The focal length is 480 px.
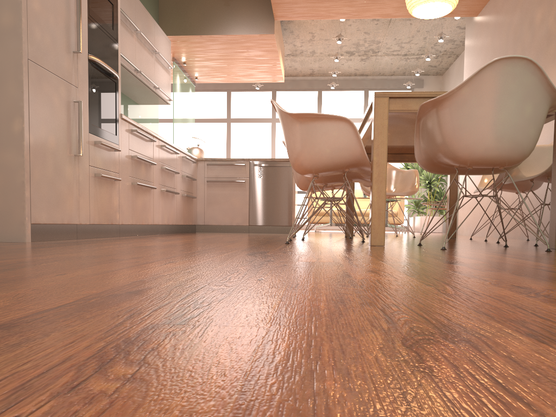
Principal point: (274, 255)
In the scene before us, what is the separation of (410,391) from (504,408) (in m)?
0.05

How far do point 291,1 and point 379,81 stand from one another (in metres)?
5.21

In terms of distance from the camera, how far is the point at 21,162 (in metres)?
2.34

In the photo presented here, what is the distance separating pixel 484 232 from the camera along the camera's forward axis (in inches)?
225

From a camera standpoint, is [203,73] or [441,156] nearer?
[441,156]

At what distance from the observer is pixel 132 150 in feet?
12.2

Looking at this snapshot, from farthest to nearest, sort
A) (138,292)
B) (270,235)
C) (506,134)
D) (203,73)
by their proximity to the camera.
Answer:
(203,73)
(270,235)
(506,134)
(138,292)

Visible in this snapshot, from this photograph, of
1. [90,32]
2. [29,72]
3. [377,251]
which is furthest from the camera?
[90,32]

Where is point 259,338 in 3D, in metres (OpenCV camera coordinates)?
(-0.01, 0.08, 0.44)

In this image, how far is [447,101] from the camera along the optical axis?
228cm

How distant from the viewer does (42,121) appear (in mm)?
2485

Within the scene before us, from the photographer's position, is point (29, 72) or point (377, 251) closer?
point (377, 251)

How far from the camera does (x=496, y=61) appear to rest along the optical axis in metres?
2.11

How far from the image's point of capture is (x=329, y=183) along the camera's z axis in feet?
11.5

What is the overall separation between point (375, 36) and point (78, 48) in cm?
678

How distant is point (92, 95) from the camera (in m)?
3.05

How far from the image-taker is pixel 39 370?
0.34 metres

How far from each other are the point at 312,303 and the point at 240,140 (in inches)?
416

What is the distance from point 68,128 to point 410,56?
815cm

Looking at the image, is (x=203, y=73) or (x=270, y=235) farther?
(x=203, y=73)

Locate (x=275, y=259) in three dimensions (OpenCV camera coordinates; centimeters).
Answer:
(0, 1, 145)

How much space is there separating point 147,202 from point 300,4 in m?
3.44

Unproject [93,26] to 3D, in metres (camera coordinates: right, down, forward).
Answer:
(-1.15, -1.45, 3.03)
